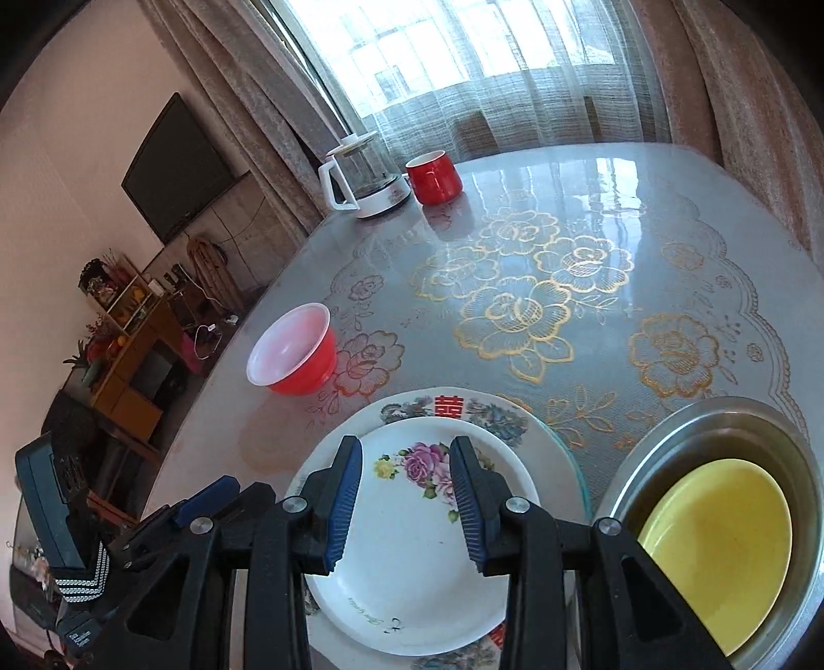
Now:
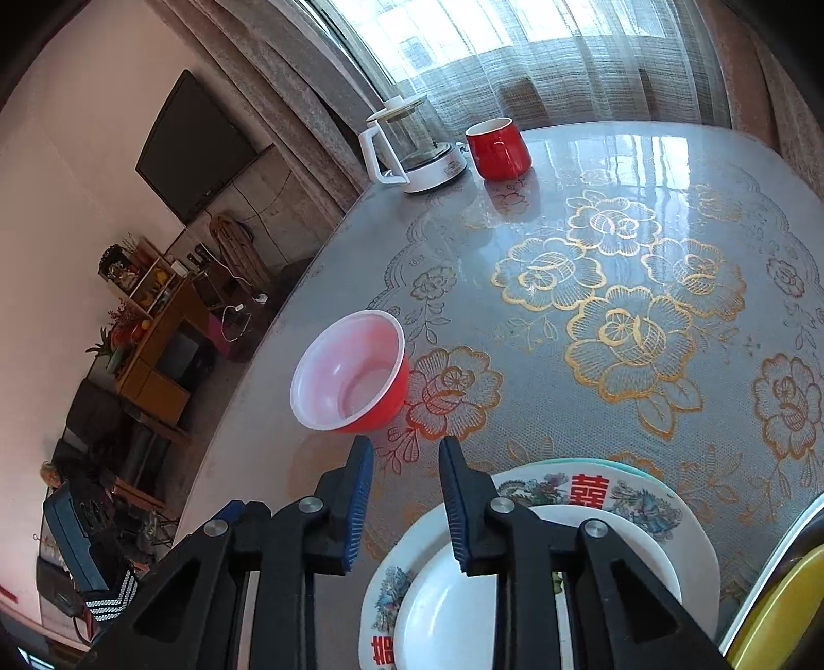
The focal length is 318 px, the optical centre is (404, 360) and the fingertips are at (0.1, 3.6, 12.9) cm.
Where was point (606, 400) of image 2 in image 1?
[483, 357]
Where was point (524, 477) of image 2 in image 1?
[399, 401]
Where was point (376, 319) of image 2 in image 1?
[315, 310]
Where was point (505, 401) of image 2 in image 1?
[405, 364]
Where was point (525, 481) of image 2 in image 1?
[400, 404]
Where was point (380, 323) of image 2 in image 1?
[317, 312]
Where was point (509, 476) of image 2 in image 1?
[388, 401]
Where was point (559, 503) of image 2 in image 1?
[426, 419]
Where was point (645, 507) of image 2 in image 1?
[494, 418]
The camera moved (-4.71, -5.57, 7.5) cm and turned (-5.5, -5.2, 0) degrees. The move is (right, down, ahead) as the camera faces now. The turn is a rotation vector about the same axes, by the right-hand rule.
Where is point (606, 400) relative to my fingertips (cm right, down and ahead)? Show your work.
Match in image 1: (483, 357)
Lens distortion: too large to triangulate
Depth ~ 18.7 cm
Right of the camera ~ 14.0 cm
Down from the camera ~ 2.8 cm
From the fingertips = (right, down, depth) - fingertips = (14.0, 2.8, 18.7) - (0.1, 3.6, 12.9) = (13.9, -0.8, 5.8) cm
Is that point where the fingertips would close? no
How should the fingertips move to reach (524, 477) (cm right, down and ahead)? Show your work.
Match in image 1: (399, 401)
Lens distortion: too large to triangulate
Depth ~ 15.4 cm
Right of the camera ~ 6.4 cm
Down from the camera ~ 6.3 cm
From the fingertips = (right, down, depth) - fingertips = (6.4, 6.3, 15.4) - (0.1, 3.6, 12.9) = (6.3, 2.7, 2.5) cm
Is that point where the fingertips would close? no
